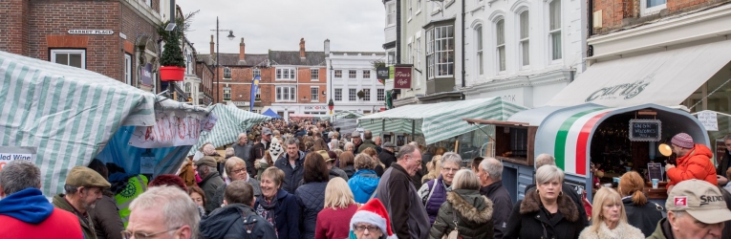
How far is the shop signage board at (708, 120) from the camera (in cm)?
946.1
